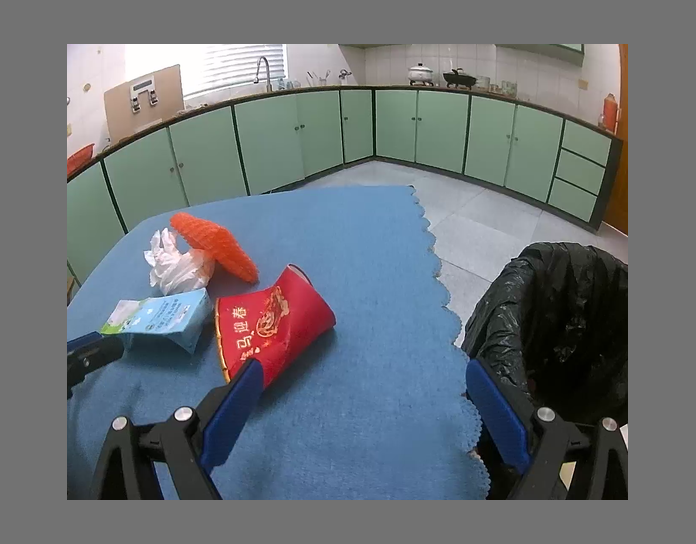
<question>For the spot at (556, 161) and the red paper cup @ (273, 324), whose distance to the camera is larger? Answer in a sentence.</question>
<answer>The more distant is the spot at (556, 161).</answer>
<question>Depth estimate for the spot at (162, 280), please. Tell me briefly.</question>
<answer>Somewhere near 207 millimeters.</answer>
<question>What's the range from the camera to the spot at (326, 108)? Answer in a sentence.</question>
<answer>The camera is 1751 millimeters from the spot at (326, 108).</answer>
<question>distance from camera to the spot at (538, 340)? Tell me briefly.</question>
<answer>Depth: 220 millimeters.</answer>
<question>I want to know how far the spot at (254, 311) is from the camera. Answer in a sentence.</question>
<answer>Its depth is about 186 millimeters.</answer>
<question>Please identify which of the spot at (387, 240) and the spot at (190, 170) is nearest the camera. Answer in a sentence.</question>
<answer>That's the spot at (387, 240).</answer>
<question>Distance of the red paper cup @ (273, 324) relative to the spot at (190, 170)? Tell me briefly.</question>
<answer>Just about 1580 millimeters.</answer>
